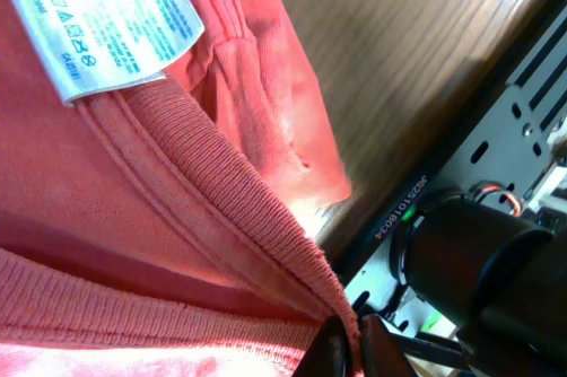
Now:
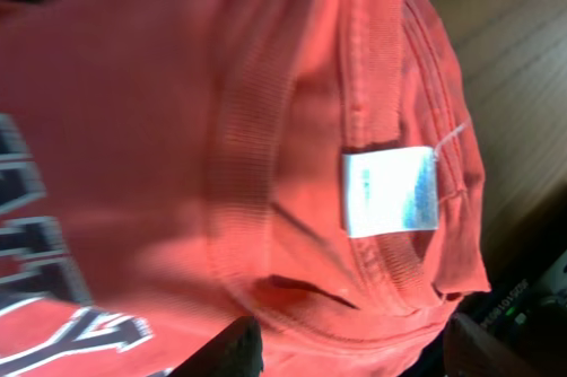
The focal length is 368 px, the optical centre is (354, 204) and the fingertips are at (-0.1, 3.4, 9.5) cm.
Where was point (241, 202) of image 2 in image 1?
out of view
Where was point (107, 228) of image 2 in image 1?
out of view
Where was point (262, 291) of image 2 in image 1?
out of view
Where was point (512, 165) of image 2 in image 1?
[390, 39]
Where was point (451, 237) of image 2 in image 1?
[238, 105]
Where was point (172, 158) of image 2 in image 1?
out of view
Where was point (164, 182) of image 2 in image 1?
out of view
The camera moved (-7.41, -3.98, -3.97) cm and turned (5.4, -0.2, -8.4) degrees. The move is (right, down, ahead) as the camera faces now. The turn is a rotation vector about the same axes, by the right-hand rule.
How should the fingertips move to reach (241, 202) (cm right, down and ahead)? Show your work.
In image 1: out of view, so can't triangulate
Depth by eye ≈ 12.8 cm
Right of the camera = (x - centre x) * depth / focal length = (241 - 354) * 12.8 / 368 = -3.9 cm
Down from the camera = (y - centre y) * depth / focal length = (202 - 204) * 12.8 / 368 = -0.1 cm
Offset = (right, down, depth) - fingertips = (-3.9, -0.1, 12.8) - (-0.1, 3.4, 9.5) = (-3.8, -3.5, 3.3) cm
Between the fingers? no
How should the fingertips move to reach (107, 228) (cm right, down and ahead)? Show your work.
In image 1: out of view, so can't triangulate
Depth by eye ≈ 11.7 cm
Right of the camera = (x - centre x) * depth / focal length = (107 - 354) * 11.7 / 368 = -7.9 cm
Down from the camera = (y - centre y) * depth / focal length = (228 - 204) * 11.7 / 368 = 0.8 cm
Offset = (right, down, depth) - fingertips = (-7.9, 0.8, 11.7) - (-0.1, 3.4, 9.5) = (-7.8, -2.6, 2.2) cm
Between the fingers? no
